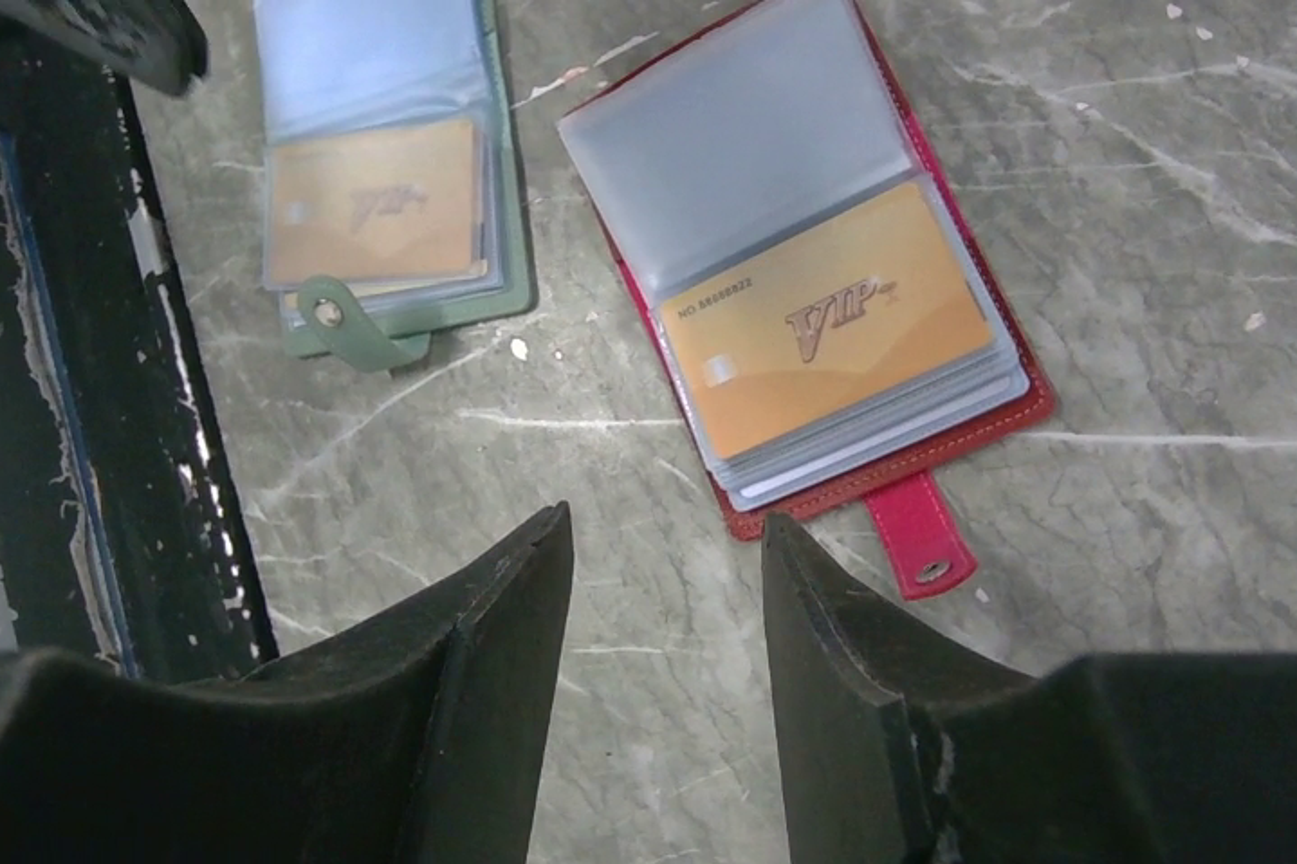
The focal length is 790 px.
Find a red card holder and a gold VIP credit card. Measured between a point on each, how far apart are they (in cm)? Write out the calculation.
Red card holder: pixel (888, 482), depth: about 23.5 cm
Gold VIP credit card: pixel (845, 311), depth: about 23.0 cm
Offset in the image plane: about 5.2 cm
Depth offset = 23.5 - 23.0 = 0.5 cm
Total distance = sqrt(offset in the image plane^2 + depth offset^2) = sqrt(5.2^2 + 0.5^2) = 5.2 cm
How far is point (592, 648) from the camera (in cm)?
26.5
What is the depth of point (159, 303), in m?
0.319
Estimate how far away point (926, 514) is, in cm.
23.2
